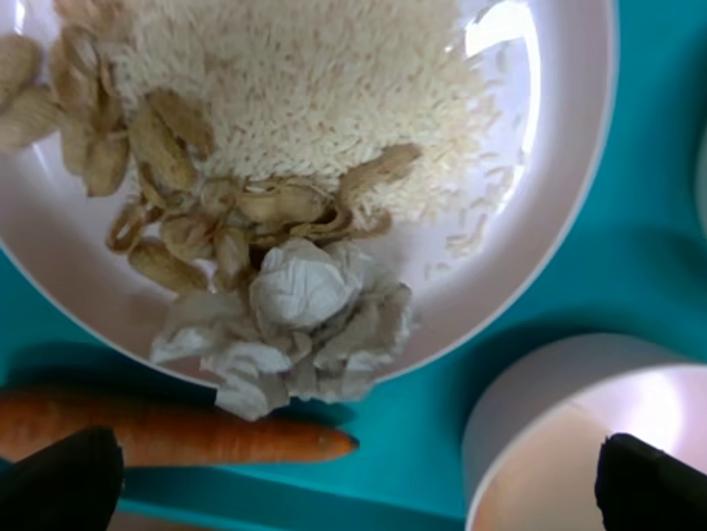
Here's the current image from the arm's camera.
offset fingertips→the white plate at (539, 36), gripper frame, all three axes
(in cm) Answer: right: 5.4, then up: 7.1, then forward: 9.6
does the carrot fall within 5 cm of gripper tips
Return a boolean. Answer: false
